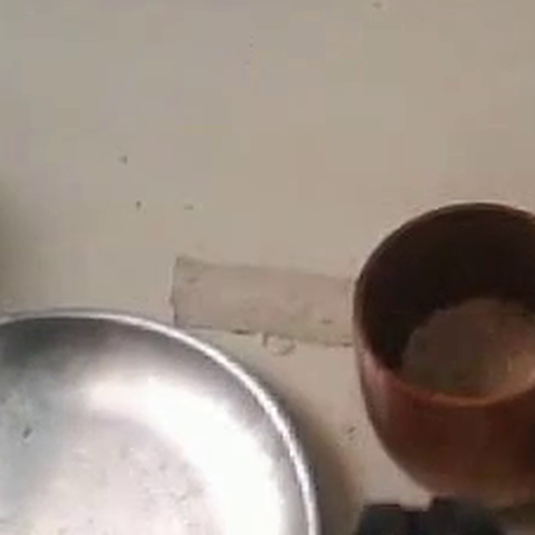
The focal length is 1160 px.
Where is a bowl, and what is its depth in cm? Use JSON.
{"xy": [503, 441], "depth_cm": 30.9}
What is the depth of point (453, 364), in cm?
35.5
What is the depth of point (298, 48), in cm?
50.1
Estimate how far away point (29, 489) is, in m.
0.38
